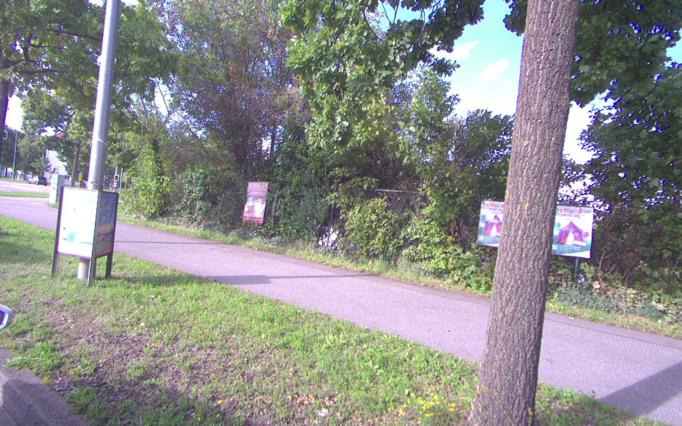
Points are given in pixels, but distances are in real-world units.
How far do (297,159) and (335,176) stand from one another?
1404 mm

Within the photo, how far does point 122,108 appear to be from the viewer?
8273 millimetres

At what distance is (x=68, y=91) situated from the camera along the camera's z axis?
9450mm

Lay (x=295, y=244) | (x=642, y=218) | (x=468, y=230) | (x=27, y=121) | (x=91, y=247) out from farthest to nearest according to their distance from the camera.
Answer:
(x=27, y=121) → (x=295, y=244) → (x=468, y=230) → (x=642, y=218) → (x=91, y=247)

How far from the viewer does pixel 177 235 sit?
10.8 metres

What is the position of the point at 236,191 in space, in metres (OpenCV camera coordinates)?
(-3.39, -0.96, 11.20)

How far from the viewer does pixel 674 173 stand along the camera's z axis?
5943 millimetres

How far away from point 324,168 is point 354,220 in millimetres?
1998

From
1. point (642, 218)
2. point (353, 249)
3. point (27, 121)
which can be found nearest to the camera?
point (642, 218)

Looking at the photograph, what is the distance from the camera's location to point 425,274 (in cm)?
744

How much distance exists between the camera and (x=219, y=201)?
40.3 feet

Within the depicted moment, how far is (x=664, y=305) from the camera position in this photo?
5.55 metres

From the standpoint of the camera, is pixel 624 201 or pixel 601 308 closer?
pixel 601 308

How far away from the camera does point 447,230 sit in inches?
296

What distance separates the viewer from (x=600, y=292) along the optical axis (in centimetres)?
605

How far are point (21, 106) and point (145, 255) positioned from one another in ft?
94.9

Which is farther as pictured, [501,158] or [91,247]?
[501,158]

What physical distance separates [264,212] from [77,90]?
5353 mm

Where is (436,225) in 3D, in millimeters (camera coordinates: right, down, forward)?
(1959, 68, 7354)

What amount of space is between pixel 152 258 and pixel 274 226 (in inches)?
138

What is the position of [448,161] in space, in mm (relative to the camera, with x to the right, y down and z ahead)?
(2199, -1214, 7268)

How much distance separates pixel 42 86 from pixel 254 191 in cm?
592

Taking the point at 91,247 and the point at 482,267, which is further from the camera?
the point at 482,267
